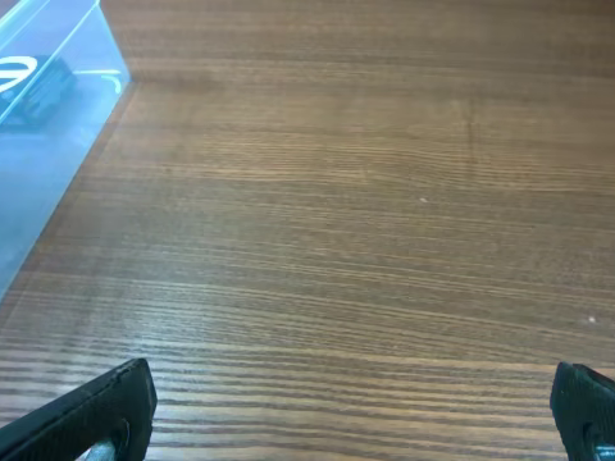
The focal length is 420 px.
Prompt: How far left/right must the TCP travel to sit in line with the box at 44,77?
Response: My estimate is 0.200 metres left.

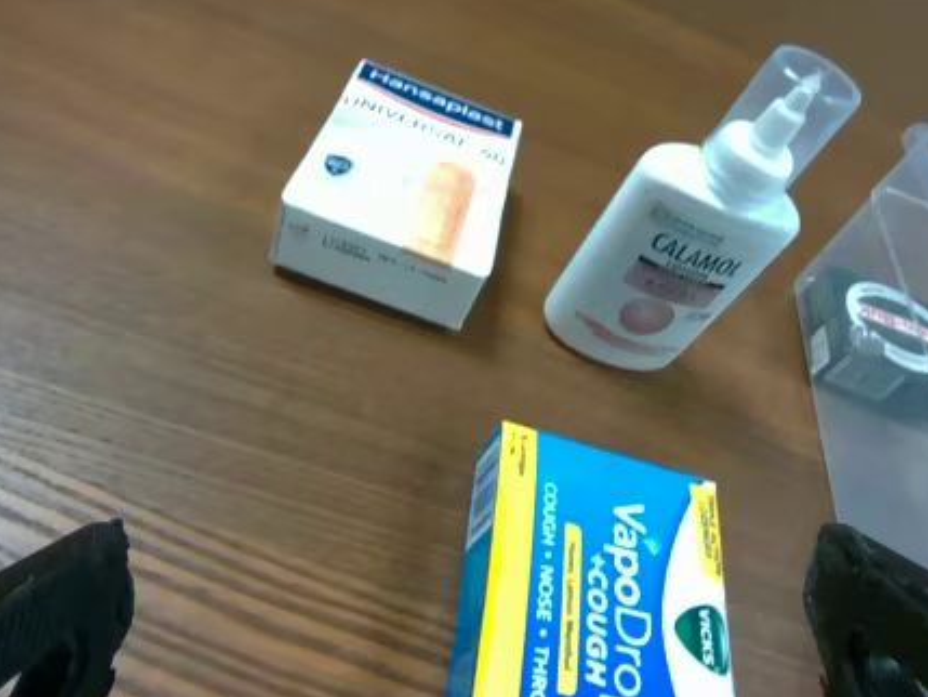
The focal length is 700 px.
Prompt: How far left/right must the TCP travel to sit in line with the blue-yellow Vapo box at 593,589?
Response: My estimate is 0.036 metres right.

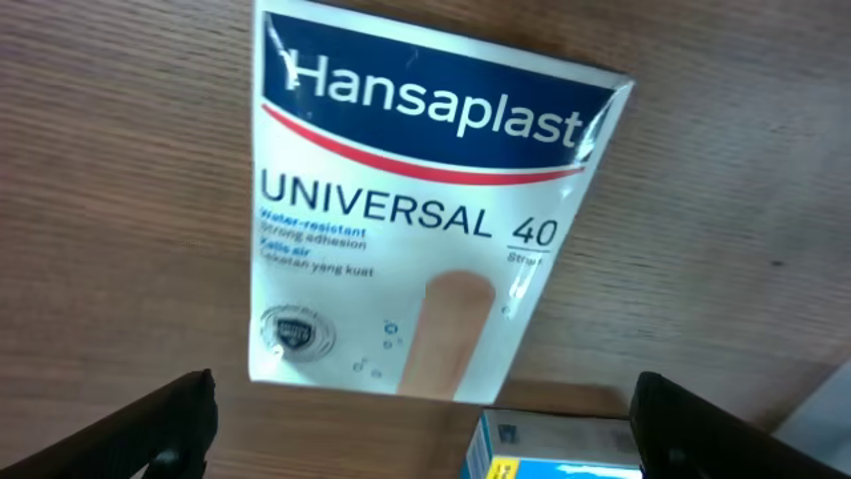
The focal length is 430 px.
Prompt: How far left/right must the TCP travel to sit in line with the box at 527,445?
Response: My estimate is 0.046 metres right.

